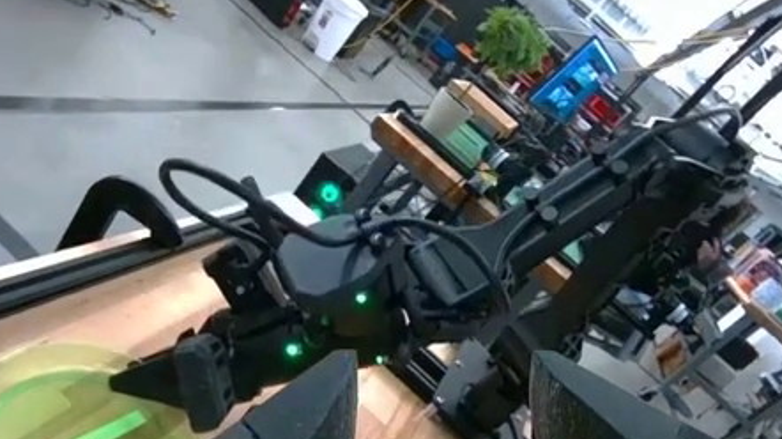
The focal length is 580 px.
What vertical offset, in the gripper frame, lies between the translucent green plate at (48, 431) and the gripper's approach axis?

170 mm down

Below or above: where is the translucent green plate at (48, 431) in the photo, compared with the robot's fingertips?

below

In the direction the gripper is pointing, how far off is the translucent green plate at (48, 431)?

223 mm

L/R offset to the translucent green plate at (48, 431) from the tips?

245 mm to the left

